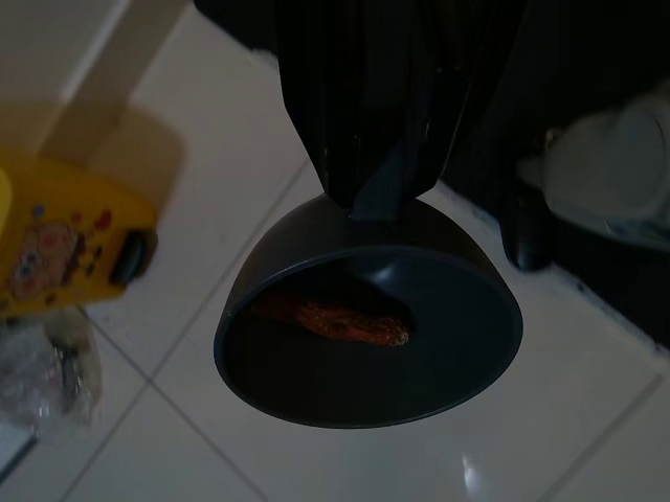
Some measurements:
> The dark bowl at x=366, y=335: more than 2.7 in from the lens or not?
yep
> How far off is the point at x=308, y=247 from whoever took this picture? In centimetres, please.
about 9.5 cm
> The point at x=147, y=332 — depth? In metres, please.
about 0.720 m
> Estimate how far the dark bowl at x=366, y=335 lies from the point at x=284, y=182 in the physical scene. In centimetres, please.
about 48.0 cm
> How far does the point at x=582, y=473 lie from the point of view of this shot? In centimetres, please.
about 54.3 cm
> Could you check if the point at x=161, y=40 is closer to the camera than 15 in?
nope
